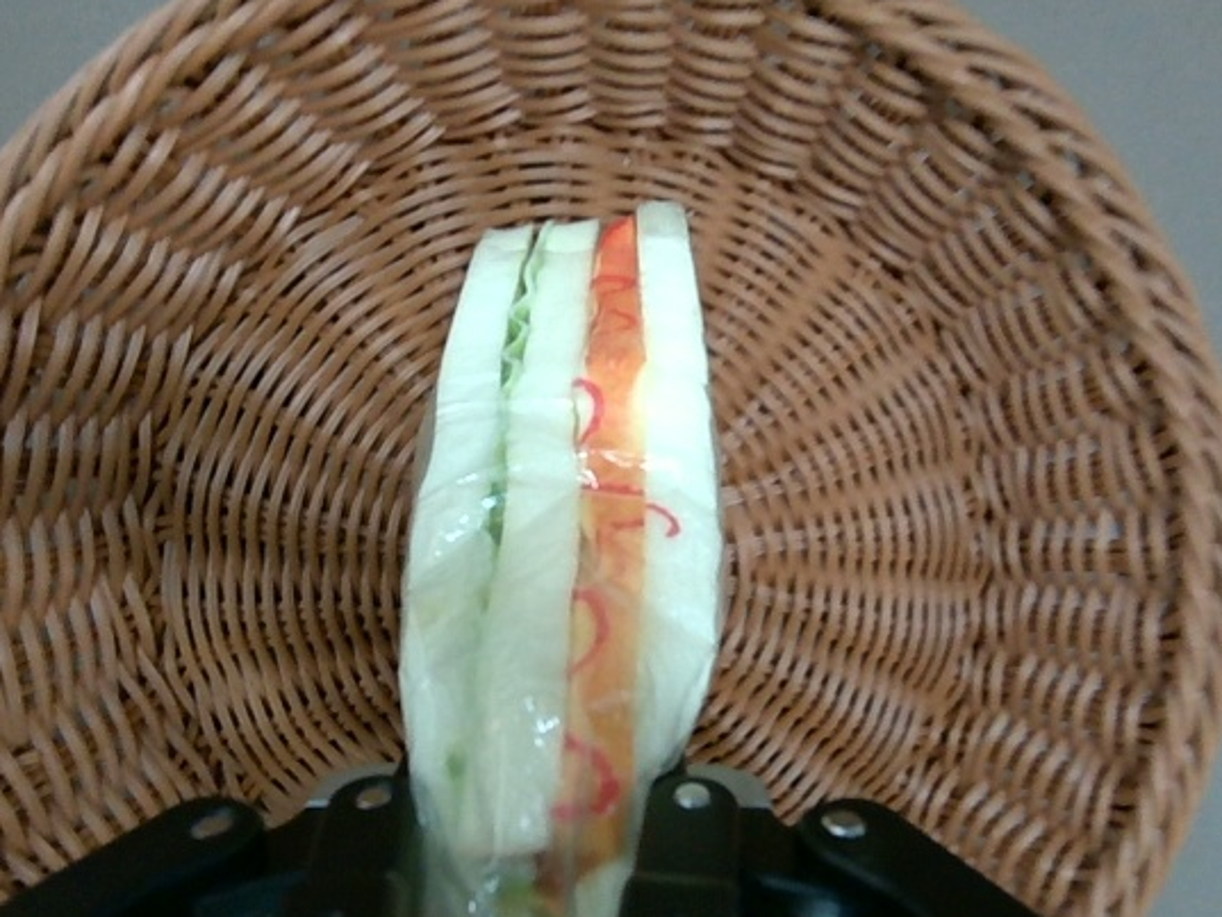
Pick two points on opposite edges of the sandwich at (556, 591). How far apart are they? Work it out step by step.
Physical size ≈ 5.0 cm
Edge pixels: (403, 591), (722, 591)
Size in the image = 722 − 403 = 319 px
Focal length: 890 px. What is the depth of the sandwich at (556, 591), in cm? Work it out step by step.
Distance = focal length × physical size / size in the image = 890 × 5.0 / 319 = 13.9 cm
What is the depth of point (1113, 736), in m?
0.206
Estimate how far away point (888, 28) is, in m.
0.182
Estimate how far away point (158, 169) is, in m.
0.185
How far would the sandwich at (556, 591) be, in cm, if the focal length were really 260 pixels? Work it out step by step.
Distance = focal length × physical size / size in the image = 260 × 5.0 / 319 = 4.1 cm
